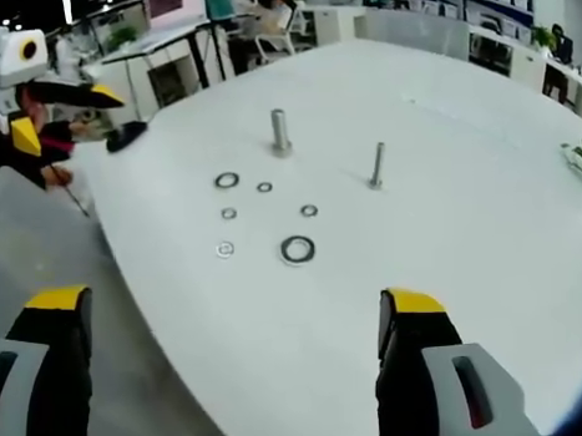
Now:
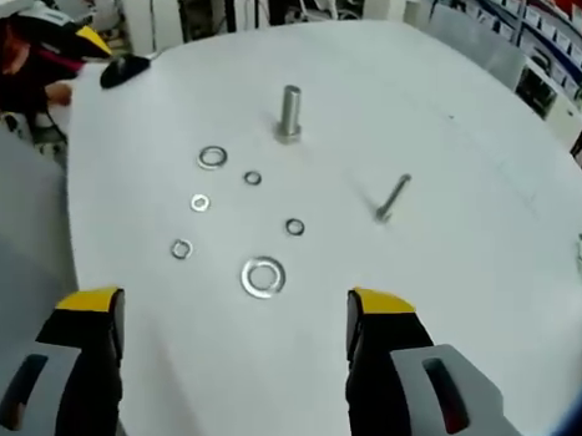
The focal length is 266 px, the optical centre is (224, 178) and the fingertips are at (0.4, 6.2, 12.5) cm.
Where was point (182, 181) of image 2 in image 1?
[208, 203]
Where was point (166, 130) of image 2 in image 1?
[180, 171]
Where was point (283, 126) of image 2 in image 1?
[277, 143]
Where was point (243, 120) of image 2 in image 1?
[243, 147]
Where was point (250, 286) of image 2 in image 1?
[288, 260]
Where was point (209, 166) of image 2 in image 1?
[226, 187]
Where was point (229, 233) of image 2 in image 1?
[259, 228]
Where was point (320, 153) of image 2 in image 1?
[312, 156]
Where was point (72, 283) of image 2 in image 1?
[135, 312]
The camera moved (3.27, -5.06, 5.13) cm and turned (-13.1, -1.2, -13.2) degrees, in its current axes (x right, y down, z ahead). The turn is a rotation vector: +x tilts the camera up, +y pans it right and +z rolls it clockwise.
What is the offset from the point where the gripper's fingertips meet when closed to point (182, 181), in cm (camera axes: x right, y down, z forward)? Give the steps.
Same point in image 1: (208, 203)
Lens distortion: small
Corrected for the turn = (208, 203) rotated by (13.1, 1.2, 13.2) degrees = (215, 139)
Parallax in y = 139 - 181 = -42 px
Pixels from centre = 139 - 178 = -39 px
Depth = (focal length · move down - pixels from centre · move ahead) / parallax = (266 · (-5.06) - (-39) · 5.13) / (-42) = (-1345.96 - (-200.07)) / (-42) = -1145.89 / (-42) = 27.3 cm
Right of the camera = (x - centre x) · depth / focal length = (182 - 224) · 27.3 / 266 = -4.3 cm
Down from the camera = (y - centre y) · depth / focal length = (181 - 178) · 27.3 / 266 = 0.3 cm
From the fingertips = (right, down, depth) - fingertips = (-4.3, 0.3, 27.3) - (0.4, 6.2, 12.5) = (-4.7, -5.9, 14.8) cm
Is that point where the fingertips would close? no
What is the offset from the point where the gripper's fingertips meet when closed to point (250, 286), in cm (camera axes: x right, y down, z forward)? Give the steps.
Same point in image 1: (288, 260)
Lens distortion: small
Corrected for the turn = (288, 260) rotated by (13.1, 1.2, 13.2) degrees = (278, 210)
Parallax in y = 210 - 286 = -76 px
Pixels from centre = 210 - 178 = 32 px
Depth = (focal length · move down - pixels from centre · move ahead) / parallax = (266 · (-5.06) - 32 · 5.13) / (-76) = (-1345.96 - 164.16) / (-76) = -1510.12 / (-76) = 19.9 cm
Right of the camera ≈ 2.1 cm
Down from the camera ≈ 8.6 cm
From the fingertips = (right, down, depth) - fingertips = (2.1, 8.6, 19.9) - (0.4, 6.2, 12.5) = (1.7, 2.4, 7.4) cm
Is that point where the fingertips would close? no
